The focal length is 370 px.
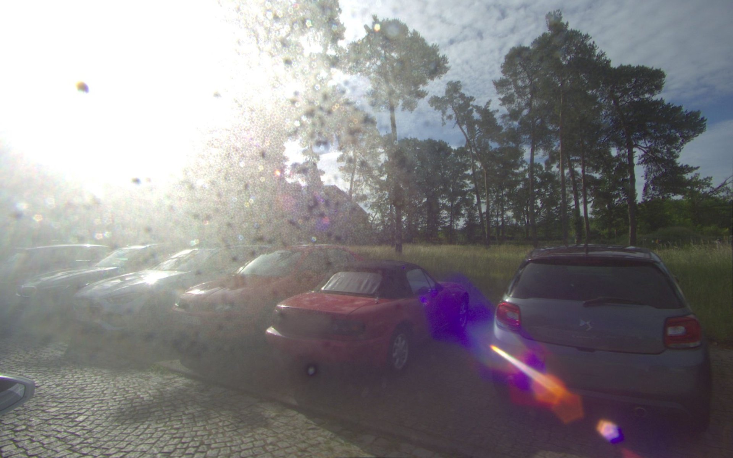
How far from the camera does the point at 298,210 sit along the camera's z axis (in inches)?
696

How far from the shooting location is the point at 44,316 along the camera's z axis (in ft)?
26.7

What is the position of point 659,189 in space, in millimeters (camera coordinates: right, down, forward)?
(30328, -4588, 38897)

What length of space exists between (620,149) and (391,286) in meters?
47.7

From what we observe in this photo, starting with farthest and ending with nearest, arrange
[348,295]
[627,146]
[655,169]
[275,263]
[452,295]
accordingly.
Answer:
[655,169] > [627,146] > [275,263] > [452,295] > [348,295]

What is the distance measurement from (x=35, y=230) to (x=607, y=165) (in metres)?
99.2

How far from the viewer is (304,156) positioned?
16.6m

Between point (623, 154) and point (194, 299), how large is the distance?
42699 millimetres

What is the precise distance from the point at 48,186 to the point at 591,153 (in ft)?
168

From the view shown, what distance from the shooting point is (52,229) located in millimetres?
70715

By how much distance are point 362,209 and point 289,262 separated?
2039 inches

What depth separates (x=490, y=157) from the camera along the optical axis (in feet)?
163

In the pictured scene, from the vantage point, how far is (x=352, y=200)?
5919 centimetres

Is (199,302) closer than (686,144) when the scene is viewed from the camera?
Yes

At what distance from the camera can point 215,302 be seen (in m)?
5.32

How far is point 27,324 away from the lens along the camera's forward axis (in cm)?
731

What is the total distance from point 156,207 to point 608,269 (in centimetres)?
3714

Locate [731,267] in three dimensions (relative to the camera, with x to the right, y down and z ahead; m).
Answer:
(9.55, 0.79, 9.82)

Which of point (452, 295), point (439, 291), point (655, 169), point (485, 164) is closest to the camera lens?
point (439, 291)

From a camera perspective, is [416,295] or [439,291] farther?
[439,291]

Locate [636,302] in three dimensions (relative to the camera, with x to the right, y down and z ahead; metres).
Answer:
(2.09, 0.50, 2.90)

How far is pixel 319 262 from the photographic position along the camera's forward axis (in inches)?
287

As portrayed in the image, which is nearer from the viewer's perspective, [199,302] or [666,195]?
[199,302]
